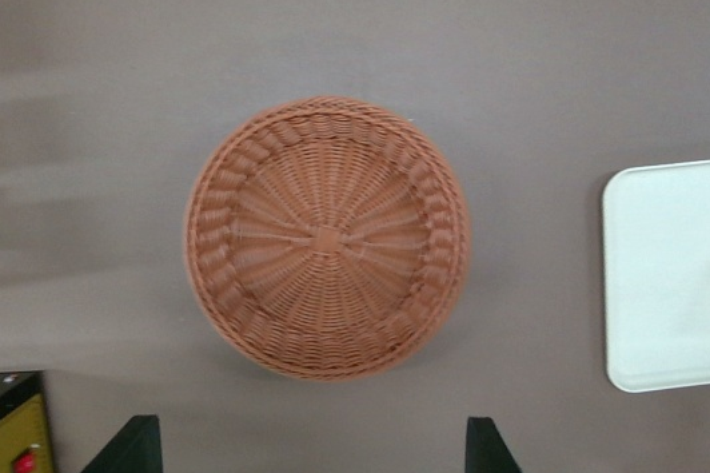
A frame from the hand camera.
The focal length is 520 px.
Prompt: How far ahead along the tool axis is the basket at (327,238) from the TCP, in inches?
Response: It's 16.3 inches.

